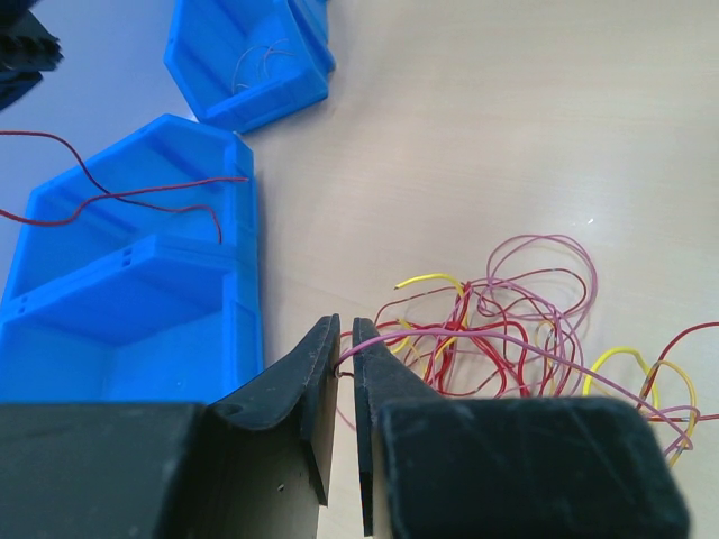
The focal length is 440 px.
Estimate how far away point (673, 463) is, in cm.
3.1
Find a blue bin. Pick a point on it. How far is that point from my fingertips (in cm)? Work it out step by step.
Where the fingertips would meet: at (345, 323), depth: about 14.9 cm
Blue bin: at (248, 62), depth: about 58.5 cm
Ahead = object depth - fingertip depth = 58.5 - 14.9 = 43.6 cm
Right of the fingertips: about -14.7 cm
Down from the fingertips: about -30.2 cm
Distance = sqrt(ahead^2 + right^2 + down^2) = sqrt(43.6^2 + (-14.7)^2 + (-30.2)^2) = 55.0 cm
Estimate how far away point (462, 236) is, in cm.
36.0
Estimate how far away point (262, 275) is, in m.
0.437
